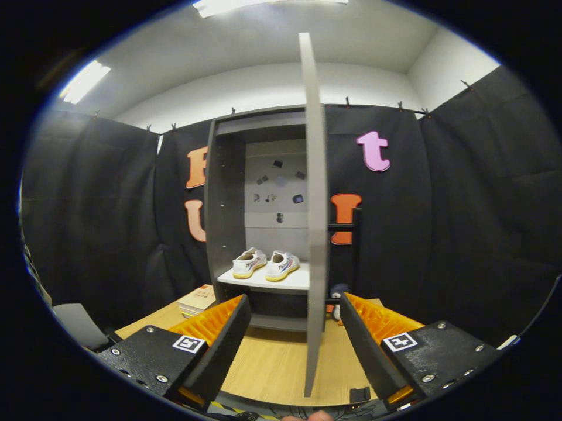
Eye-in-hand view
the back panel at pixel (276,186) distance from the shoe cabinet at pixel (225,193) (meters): 0.24
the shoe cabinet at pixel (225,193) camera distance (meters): 0.68
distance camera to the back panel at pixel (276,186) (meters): 0.84
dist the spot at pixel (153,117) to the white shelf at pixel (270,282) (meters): 1.91
